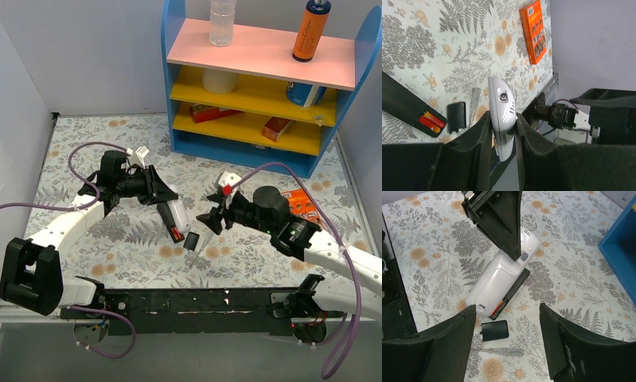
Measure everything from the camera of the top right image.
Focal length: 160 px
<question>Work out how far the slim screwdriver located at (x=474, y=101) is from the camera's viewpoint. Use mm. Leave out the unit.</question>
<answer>335</answer>
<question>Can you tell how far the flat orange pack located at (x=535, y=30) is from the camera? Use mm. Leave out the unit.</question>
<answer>475</answer>
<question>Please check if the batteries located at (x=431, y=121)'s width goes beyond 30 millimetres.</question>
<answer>no</answer>
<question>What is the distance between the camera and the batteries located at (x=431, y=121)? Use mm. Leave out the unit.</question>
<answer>247</answer>
